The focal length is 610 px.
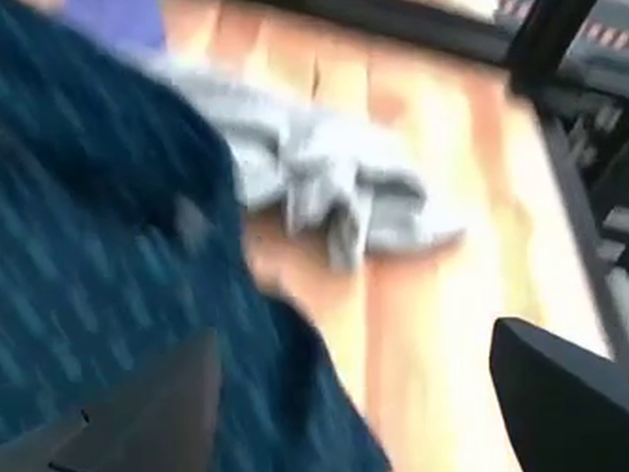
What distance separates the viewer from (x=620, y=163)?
0.587 m

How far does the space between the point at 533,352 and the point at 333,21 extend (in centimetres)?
47.6

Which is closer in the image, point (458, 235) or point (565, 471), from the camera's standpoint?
point (565, 471)

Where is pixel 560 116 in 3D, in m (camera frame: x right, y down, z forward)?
(0.208, -0.102, 0.526)

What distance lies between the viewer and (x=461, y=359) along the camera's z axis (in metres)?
0.312

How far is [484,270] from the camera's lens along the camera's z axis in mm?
363

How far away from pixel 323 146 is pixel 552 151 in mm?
202

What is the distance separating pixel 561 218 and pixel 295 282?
207 millimetres

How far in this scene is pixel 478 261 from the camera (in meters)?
0.367

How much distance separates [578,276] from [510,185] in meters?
0.081

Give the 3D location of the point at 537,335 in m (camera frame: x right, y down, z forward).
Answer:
(0.036, 0.016, 0.098)

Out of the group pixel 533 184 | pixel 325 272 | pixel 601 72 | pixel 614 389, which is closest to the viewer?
pixel 614 389

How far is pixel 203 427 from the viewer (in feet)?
0.337

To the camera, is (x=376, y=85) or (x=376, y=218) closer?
(x=376, y=218)

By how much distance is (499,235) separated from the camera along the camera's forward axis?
389 mm

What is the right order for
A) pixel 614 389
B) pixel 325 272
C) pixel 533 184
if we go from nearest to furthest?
pixel 614 389 → pixel 325 272 → pixel 533 184

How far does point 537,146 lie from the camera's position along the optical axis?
1.564 ft

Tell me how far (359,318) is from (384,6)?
13.33 inches

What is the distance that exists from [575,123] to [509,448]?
0.380m

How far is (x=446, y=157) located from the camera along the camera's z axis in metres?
0.432

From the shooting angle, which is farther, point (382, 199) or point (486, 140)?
point (486, 140)

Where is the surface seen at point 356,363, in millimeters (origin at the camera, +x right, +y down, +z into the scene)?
(20, 61, 294)

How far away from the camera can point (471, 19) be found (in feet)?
1.869
